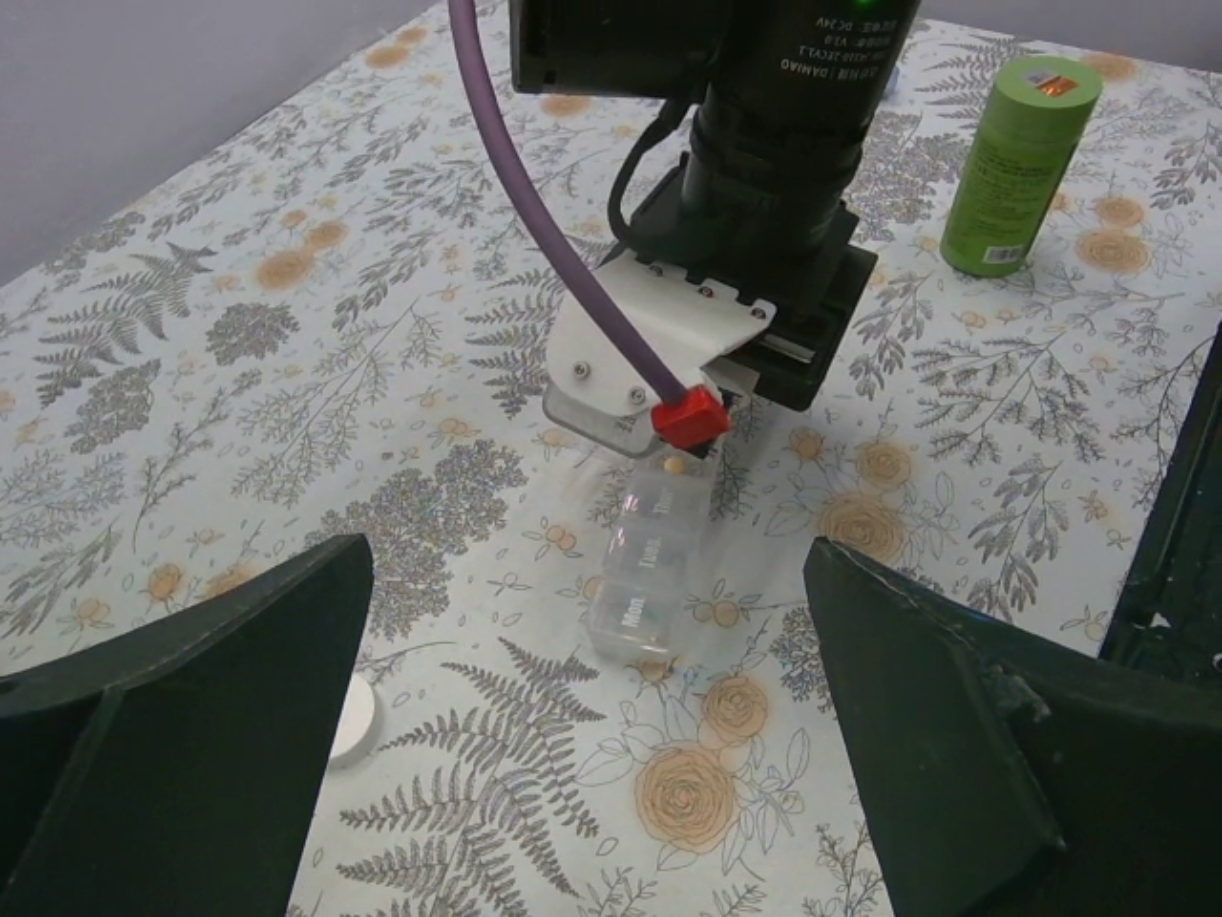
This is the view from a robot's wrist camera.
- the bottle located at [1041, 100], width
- around 4.8 cm
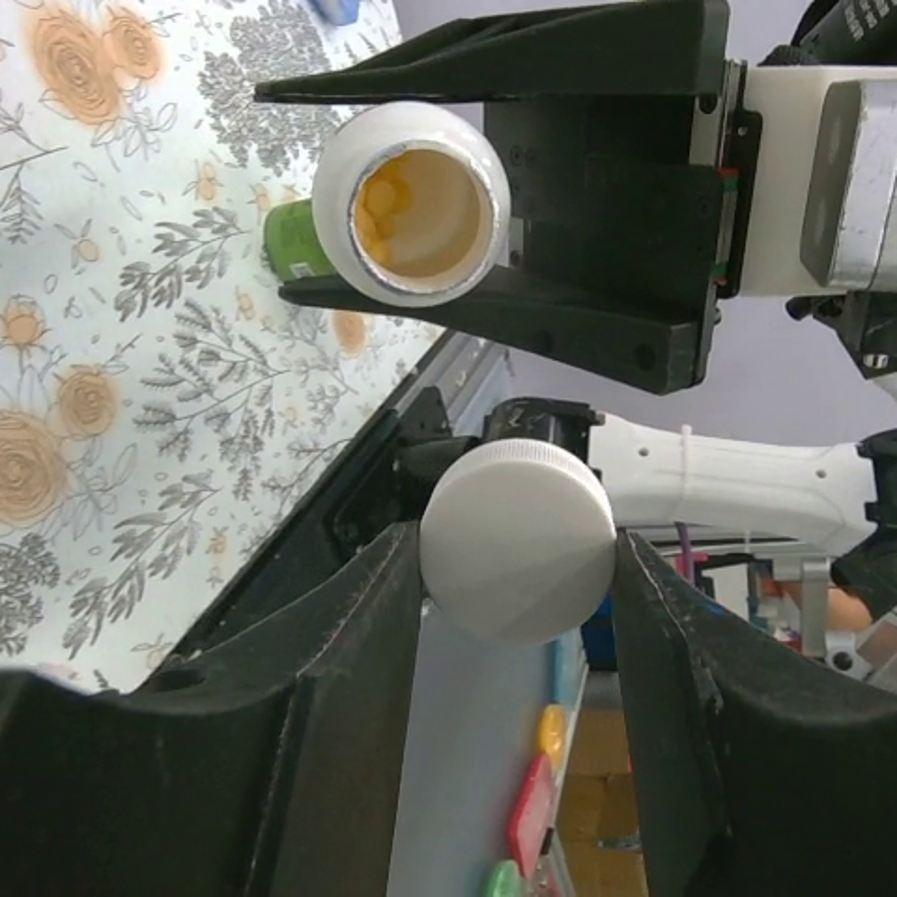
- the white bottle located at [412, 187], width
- around 4.8 cm
